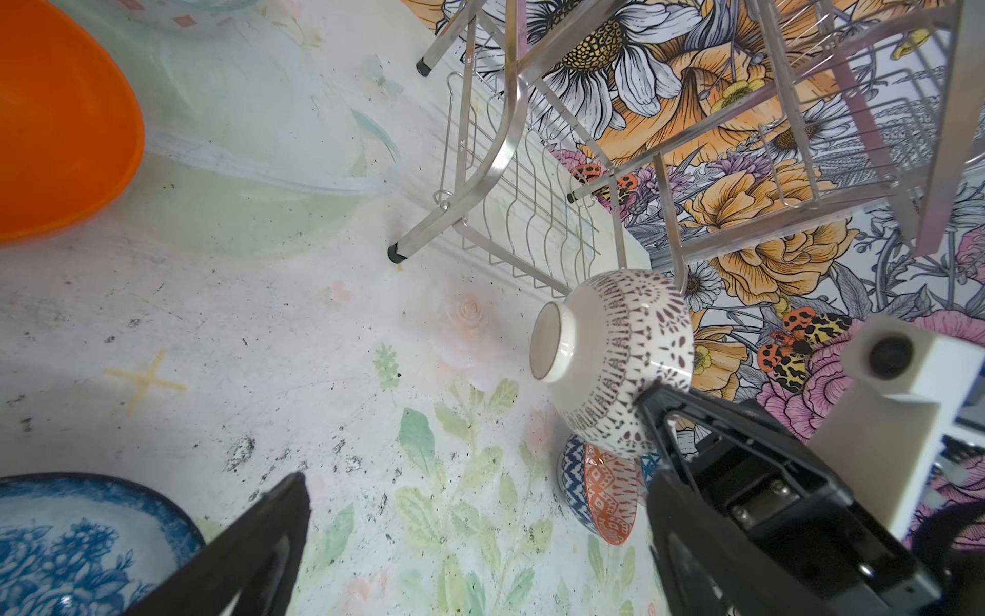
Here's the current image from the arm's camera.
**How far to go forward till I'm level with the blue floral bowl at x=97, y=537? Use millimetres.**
In the pointing direction, the distance still to close between the jaws and the blue floral bowl at x=97, y=537 is 29 mm.

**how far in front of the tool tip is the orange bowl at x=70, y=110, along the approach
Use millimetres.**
To be level with the orange bowl at x=70, y=110, the gripper must still advance 121 mm.

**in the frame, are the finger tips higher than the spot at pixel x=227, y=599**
Yes.

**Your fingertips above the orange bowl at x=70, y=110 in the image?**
No.

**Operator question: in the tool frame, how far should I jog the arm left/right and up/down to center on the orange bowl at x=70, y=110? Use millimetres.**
The sideways and vertical offset from the gripper's axis to the orange bowl at x=70, y=110 is 189 mm left and 88 mm up.

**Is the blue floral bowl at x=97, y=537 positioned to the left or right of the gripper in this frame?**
Aligning the TCP with the blue floral bowl at x=97, y=537 requires a shift to the left.

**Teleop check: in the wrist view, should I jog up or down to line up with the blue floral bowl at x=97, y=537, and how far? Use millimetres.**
To line the gripper up with the blue floral bowl at x=97, y=537 in its own frame, it must move 64 mm down.

